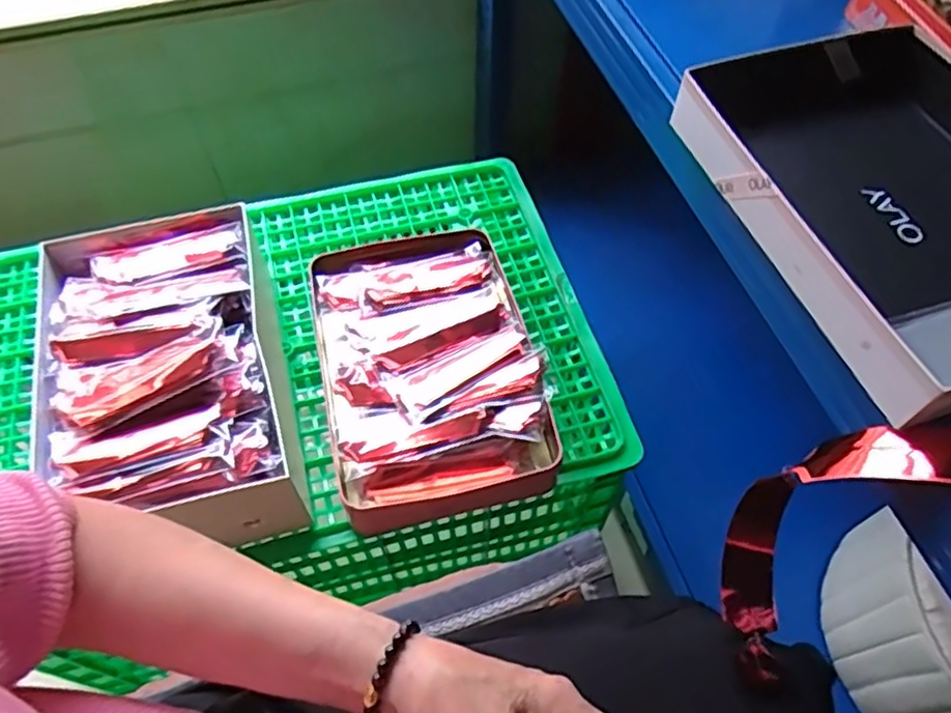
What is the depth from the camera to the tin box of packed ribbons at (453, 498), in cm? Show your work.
Opposite edges: (388, 240), (455, 515)
Actual span parallel to the image plane ~ 28.7 cm
Span in pixels = sqrt((455 - 388)**2 + (515 - 240)**2) = 283 px
Focal length ~ 680 px
Depth = focal length * actual span / span in pixels = 680 * 28.7 / 283 = 69.0 cm
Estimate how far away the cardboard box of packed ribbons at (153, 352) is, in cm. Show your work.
Opposite edges: (230, 203), (230, 545)
Actual span parallel to the image plane ~ 32.4 cm
Span in pixels = 545 - 203 = 342 px
Depth = focal length * actual span / span in pixels = 680 * 32.4 / 342 = 64.4 cm
